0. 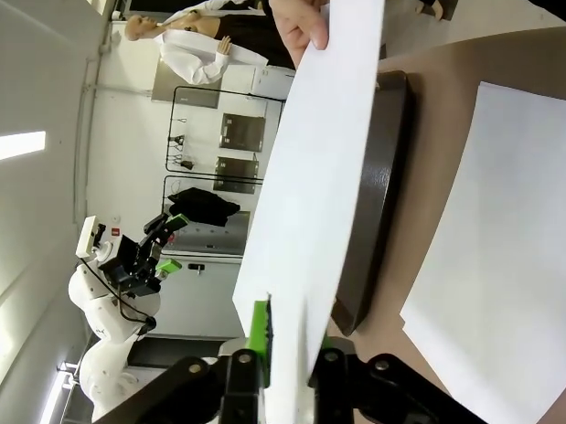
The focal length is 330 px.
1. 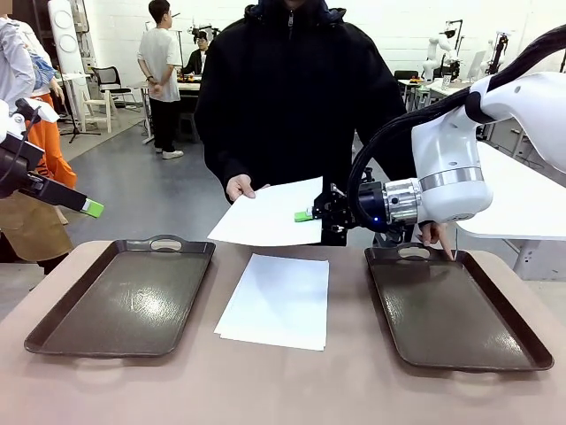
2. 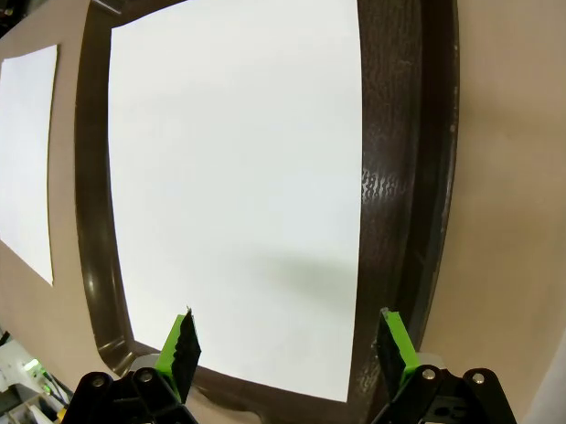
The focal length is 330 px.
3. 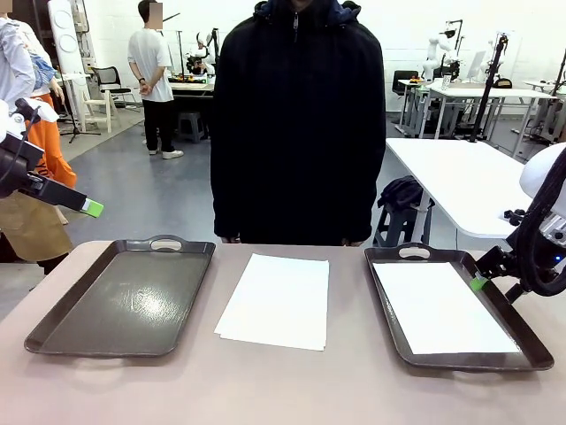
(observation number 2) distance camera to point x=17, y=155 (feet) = 1
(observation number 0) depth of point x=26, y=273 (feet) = 8
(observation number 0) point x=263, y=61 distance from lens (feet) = 6
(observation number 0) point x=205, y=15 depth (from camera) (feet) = 6
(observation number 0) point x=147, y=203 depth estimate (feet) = 14
